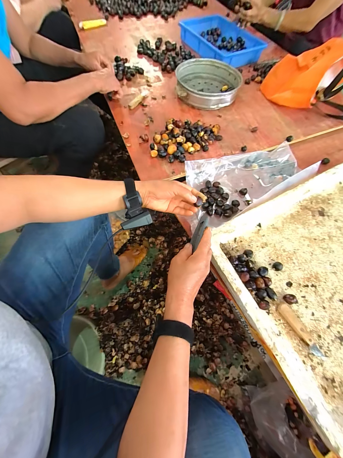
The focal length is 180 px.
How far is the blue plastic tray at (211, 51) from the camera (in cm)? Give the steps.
Edges: (183, 20), (255, 62)
Real size across the view ≈ 39.7 cm
Apparent size = √((255 - 183)² + (62 - 20)²) = 83 px
Distance from the camera = focal length × real size / apparent size = 180 × 39.7 / 83 = 86.1 cm
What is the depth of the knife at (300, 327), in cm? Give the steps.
Edges: (279, 303), (322, 358)
Real size across the view ≈ 14.7 cm
Apparent size = √((322 - 279)² + (358 - 303)²) = 70 px
Distance from the camera = focal length × real size / apparent size = 180 × 14.7 / 70 = 37.8 cm
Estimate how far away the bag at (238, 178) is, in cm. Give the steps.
Edges: (201, 192), (287, 142)
Real size across the view ≈ 30.3 cm
Apparent size = √((287 - 201)² + (192 - 142)²) = 99 px
Distance from the camera = focal length × real size / apparent size = 180 × 30.3 / 99 = 55.1 cm
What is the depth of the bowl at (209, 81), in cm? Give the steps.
Edges: (176, 83), (242, 83)
Real size across the view ≈ 25.7 cm
Apparent size = 242 - 176 = 66 px
Distance from the camera = focal length × real size / apparent size = 180 × 25.7 / 66 = 70.1 cm
